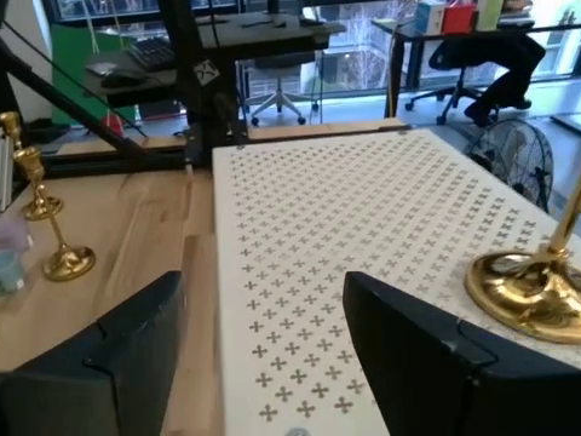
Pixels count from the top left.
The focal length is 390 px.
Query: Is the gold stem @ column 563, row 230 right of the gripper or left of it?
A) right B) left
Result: A) right
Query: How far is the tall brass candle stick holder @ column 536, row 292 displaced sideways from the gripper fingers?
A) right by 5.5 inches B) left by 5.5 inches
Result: A) right by 5.5 inches
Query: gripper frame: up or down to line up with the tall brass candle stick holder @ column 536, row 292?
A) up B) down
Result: B) down
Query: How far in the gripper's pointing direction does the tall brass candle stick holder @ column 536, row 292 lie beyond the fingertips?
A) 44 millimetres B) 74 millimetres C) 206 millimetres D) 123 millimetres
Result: B) 74 millimetres
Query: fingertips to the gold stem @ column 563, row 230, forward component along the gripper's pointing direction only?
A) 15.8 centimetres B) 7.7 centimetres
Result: B) 7.7 centimetres
